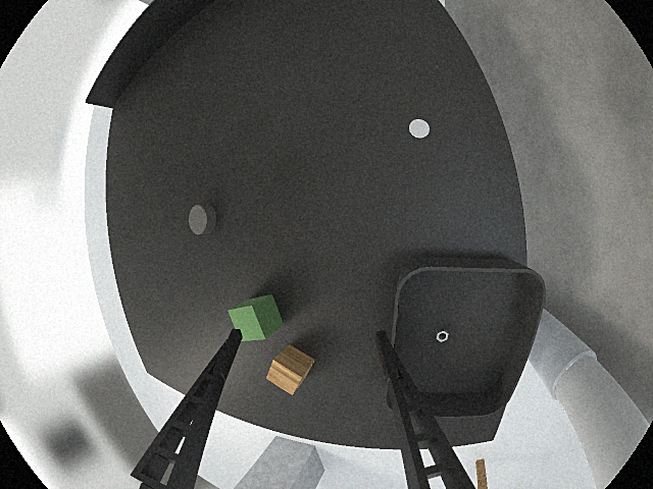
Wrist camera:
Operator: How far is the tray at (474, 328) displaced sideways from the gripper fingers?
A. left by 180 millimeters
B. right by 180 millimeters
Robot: B
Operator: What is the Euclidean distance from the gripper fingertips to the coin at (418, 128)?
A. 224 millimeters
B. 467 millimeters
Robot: A
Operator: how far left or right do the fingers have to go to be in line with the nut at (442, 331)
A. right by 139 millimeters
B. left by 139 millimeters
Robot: A
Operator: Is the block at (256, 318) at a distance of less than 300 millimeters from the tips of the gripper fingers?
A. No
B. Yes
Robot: B
